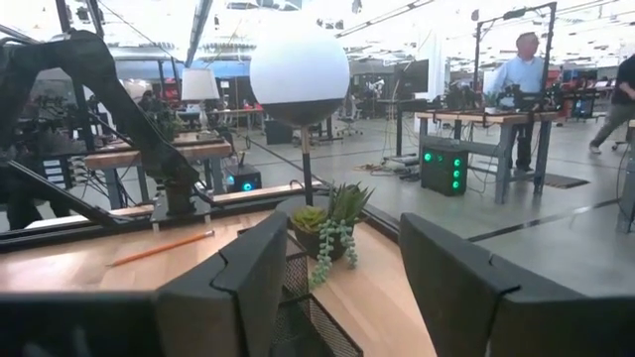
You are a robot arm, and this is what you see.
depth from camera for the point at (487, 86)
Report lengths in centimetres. The point at (487, 86) sits about 332.9 cm away.
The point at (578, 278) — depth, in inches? Roughly 71.7 in from the viewpoint.
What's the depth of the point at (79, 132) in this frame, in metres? Estimated at 1.889 m.
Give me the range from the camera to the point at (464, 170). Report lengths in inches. The camera is 129.3 in from the point at (464, 170).
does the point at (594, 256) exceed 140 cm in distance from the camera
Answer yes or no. Yes
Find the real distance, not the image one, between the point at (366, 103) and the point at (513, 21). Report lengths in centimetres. Looks like 207.9 cm.
